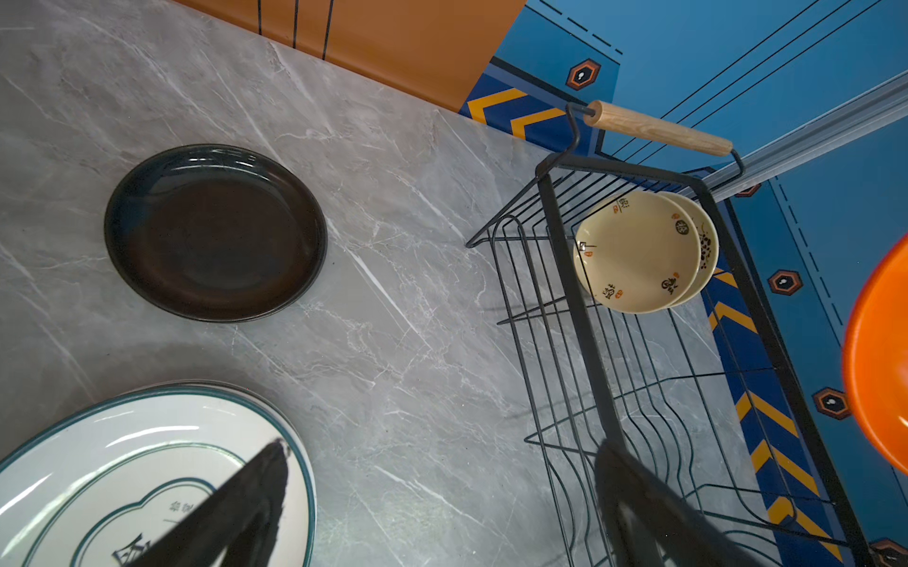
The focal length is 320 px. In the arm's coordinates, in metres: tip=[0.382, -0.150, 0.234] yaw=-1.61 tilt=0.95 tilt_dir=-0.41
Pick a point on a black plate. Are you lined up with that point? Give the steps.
Black plate: pixel (215, 235)
Where the gripper would land if lowered straight down: (322, 433)
Offset right in the image ≈ -0.109 m
Offset up in the image ≈ 0.149 m
Image right, in the arm's axes = (cos(yaw), sin(yaw)) = (cos(-1.61), sin(-1.61)) = (-0.039, -0.999)
Image up, in the arm's axes = (-sin(yaw), cos(yaw)) = (0.999, -0.039)
Move = offset right × image right + offset up × image up = -0.109 × (-0.039, -0.999) + 0.149 × (0.999, -0.039) = (0.153, 0.103) m
New position = tip + move = (0.382, -0.150) + (0.153, 0.103) = (0.535, -0.047) m
Distance to move = √(0.153² + 0.103²) = 0.184 m
Lined up (within 0.02 m)? 0.184 ≥ 0.02, so no
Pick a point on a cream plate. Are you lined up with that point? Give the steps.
Cream plate: pixel (638, 244)
Where the gripper would land if lowered straight down: (322, 433)
Offset right in the image ≈ 0.367 m
Offset up in the image ≈ 0.214 m
Image right, in the arm's axes = (cos(yaw), sin(yaw)) = (cos(-1.61), sin(-1.61)) = (-0.039, -0.999)
Image up, in the arm's axes = (-sin(yaw), cos(yaw)) = (0.999, -0.039)
Move = offset right × image right + offset up × image up = 0.367 × (-0.039, -0.999) + 0.214 × (0.999, -0.039) = (0.199, -0.375) m
New position = tip + move = (0.382, -0.150) + (0.199, -0.375) = (0.581, -0.525) m
Distance to move = √(0.199² + (-0.375)²) = 0.425 m
Lined up (within 0.02 m)? 0.425 ≥ 0.02, so no
